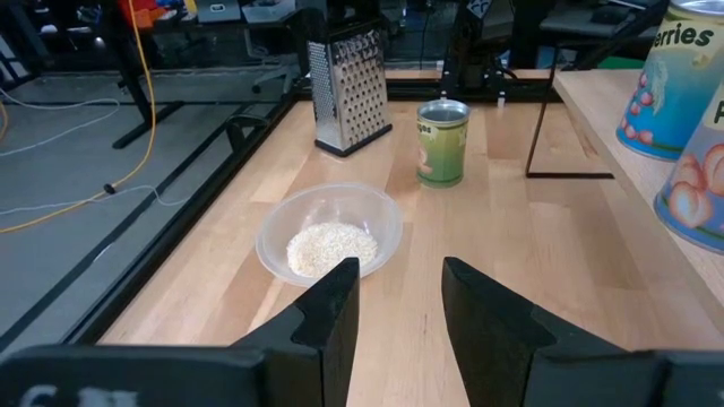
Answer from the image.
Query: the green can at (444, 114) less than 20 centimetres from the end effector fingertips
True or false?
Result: false
